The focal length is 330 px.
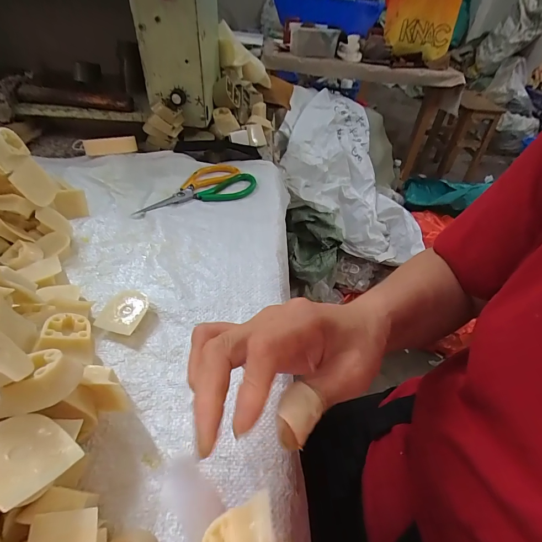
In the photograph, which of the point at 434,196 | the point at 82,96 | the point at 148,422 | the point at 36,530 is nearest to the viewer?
the point at 36,530

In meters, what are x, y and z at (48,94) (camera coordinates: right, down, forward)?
(-0.405, -0.321, 0.599)

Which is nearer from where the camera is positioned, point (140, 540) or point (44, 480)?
point (44, 480)

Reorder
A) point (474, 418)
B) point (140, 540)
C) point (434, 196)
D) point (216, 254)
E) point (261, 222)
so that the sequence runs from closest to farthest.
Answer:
point (140, 540), point (474, 418), point (216, 254), point (261, 222), point (434, 196)

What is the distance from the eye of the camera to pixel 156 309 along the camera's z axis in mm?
338

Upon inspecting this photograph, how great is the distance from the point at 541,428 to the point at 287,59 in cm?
159.7

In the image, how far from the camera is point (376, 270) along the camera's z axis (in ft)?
3.973

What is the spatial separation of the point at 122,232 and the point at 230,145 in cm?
27.9

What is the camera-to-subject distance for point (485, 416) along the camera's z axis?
0.212m

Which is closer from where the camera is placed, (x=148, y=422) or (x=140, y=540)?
(x=140, y=540)

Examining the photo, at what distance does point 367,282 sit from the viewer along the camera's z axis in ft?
3.982

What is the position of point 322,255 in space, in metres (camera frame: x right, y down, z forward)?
(0.166, -0.049, 1.057)

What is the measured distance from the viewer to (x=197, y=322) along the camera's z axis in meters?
0.330

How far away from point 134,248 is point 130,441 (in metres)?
0.223

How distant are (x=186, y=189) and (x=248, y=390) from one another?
1.356ft

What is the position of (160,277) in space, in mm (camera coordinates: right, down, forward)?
(-123, 8, 367)

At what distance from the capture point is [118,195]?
48.8 centimetres

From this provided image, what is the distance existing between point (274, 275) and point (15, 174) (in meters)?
0.303

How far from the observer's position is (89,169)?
516 mm

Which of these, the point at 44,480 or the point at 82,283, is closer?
the point at 44,480

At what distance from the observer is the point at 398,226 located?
120.9 centimetres

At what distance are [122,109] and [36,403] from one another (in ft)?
1.875

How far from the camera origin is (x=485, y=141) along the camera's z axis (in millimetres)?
2182
